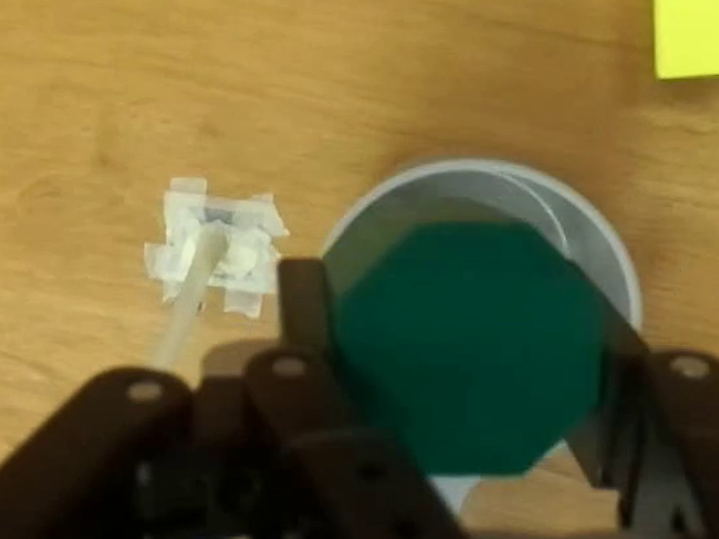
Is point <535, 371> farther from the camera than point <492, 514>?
No

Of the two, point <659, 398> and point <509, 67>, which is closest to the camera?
point <659, 398>

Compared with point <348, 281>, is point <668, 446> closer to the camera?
Yes

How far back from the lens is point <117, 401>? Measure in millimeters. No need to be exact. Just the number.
114

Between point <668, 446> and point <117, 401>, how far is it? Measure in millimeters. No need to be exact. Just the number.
63

